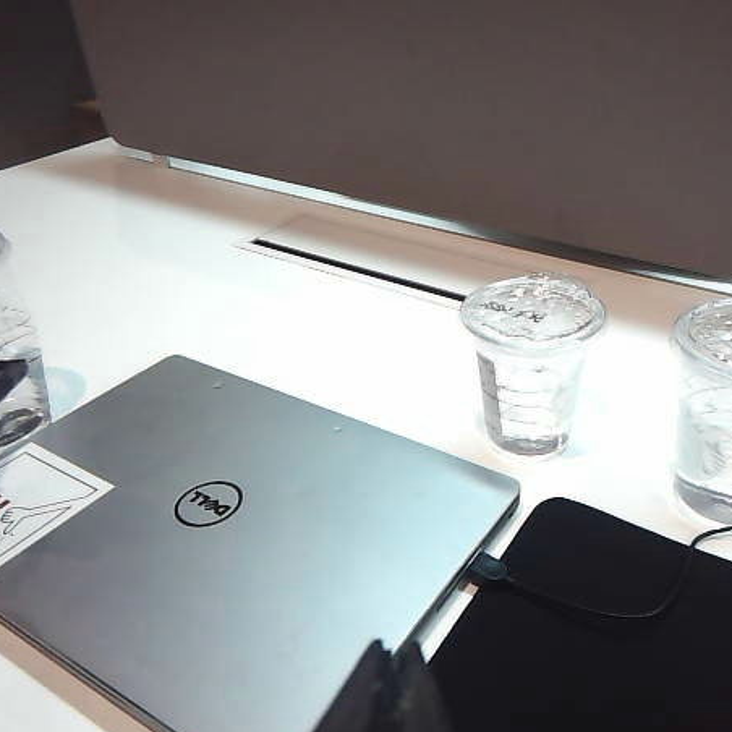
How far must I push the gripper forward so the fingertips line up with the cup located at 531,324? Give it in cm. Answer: 35.4 cm
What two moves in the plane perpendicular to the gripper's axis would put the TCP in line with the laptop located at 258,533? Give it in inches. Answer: left: 4.7 in, then down: 8.6 in
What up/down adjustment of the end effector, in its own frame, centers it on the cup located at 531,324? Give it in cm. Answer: down: 12.7 cm
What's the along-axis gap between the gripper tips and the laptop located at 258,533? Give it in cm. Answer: 26.1 cm
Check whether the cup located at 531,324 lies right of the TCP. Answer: yes
